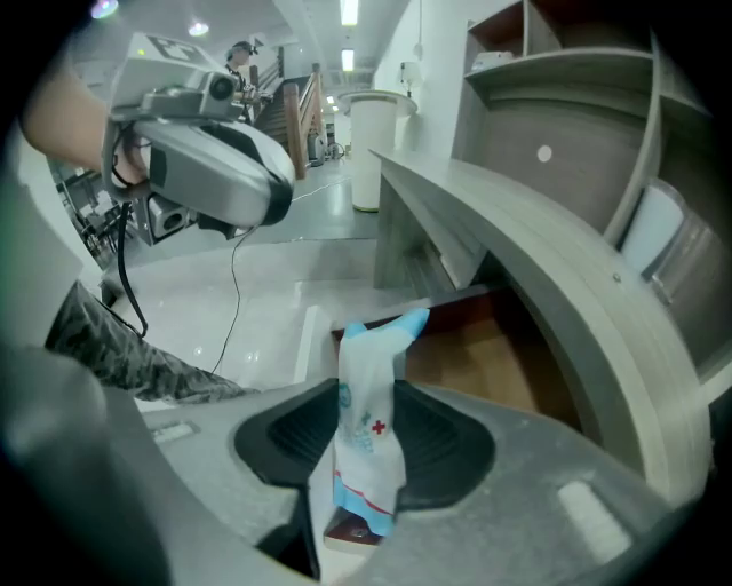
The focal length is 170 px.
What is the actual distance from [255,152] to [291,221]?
1134 millimetres

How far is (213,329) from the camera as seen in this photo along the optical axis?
83.0 cm

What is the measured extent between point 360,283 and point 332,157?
4275 mm

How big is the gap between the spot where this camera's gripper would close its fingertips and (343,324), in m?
0.067

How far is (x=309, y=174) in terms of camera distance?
2174mm

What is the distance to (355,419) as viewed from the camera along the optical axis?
91 mm

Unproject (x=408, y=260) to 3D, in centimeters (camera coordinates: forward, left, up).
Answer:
(79.5, -19.3, 15.9)

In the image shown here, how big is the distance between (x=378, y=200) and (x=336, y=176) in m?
1.392

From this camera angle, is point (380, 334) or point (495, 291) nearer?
point (380, 334)

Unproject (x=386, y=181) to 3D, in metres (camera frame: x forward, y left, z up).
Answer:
(0.596, -0.069, 0.436)

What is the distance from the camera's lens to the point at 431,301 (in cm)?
15.0

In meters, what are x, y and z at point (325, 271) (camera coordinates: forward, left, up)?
(1.019, 0.259, 0.133)

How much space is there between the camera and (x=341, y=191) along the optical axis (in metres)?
1.503

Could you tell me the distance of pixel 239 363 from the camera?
723 millimetres

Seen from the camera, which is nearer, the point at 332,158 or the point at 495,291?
the point at 495,291

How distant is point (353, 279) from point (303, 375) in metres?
0.981

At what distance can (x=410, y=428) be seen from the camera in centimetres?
7.9

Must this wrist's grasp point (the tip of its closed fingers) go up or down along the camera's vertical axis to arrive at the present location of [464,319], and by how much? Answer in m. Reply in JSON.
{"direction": "up", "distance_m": 0.025}

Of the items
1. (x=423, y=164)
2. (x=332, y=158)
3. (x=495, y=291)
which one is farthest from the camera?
(x=332, y=158)

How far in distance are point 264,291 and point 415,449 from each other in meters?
1.184

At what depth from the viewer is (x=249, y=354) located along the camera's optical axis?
761 millimetres

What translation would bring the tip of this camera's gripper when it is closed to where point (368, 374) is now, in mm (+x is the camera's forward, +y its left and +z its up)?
(-10, -7, 5)

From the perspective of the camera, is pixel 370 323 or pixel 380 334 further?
pixel 370 323

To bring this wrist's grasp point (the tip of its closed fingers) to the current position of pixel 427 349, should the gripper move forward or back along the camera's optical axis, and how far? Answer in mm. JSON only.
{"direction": "forward", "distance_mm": 71}

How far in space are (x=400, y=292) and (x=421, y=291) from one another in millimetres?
395

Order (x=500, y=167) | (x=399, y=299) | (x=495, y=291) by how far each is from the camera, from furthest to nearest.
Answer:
(x=399, y=299), (x=500, y=167), (x=495, y=291)

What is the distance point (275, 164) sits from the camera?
0.072 meters
